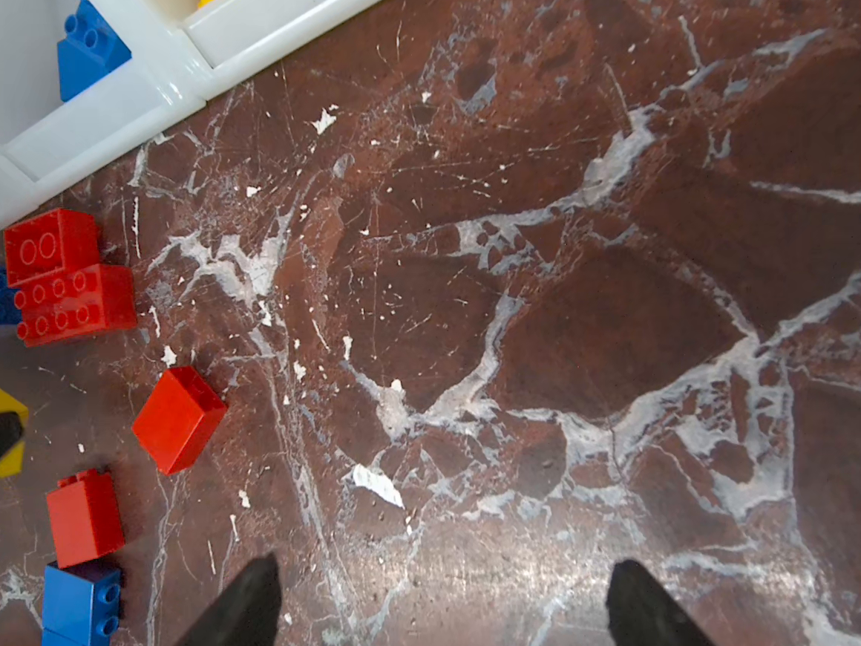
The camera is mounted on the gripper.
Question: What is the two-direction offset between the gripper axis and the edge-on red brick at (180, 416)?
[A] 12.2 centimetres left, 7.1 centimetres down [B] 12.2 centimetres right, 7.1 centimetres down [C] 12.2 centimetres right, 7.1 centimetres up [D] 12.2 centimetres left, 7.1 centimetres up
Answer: A

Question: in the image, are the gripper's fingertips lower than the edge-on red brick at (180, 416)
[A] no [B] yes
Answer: B

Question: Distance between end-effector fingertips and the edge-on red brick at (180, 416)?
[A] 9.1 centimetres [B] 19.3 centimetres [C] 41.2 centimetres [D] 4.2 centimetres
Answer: B

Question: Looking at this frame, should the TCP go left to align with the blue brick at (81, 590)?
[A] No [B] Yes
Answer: B

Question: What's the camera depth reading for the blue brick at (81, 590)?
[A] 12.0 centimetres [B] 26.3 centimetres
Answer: B

